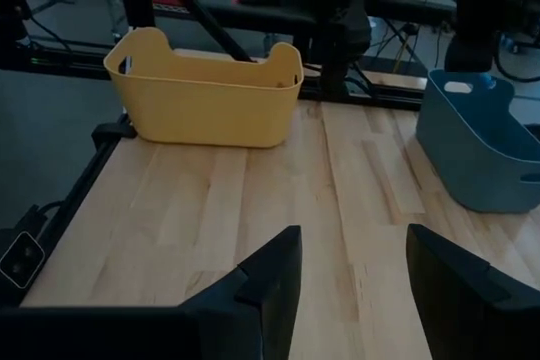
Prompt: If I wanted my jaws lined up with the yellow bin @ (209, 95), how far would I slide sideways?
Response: Left 0.159m.

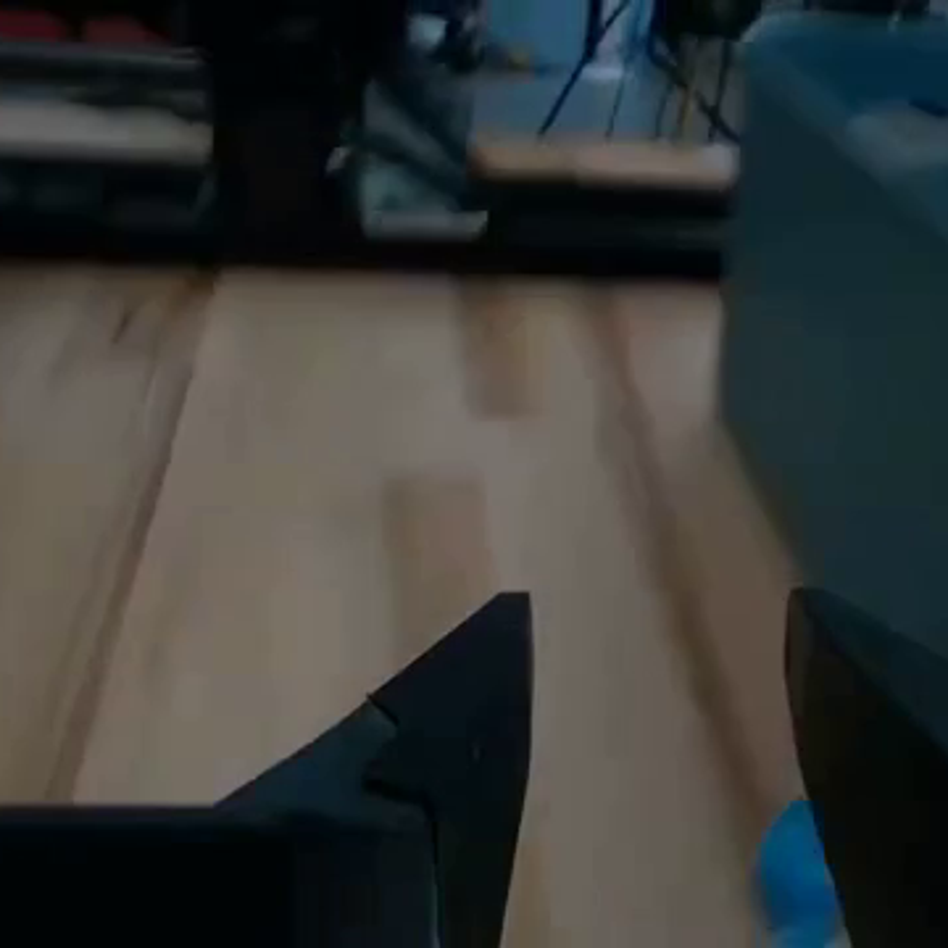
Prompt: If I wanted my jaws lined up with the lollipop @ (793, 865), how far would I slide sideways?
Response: Right 0.036m.

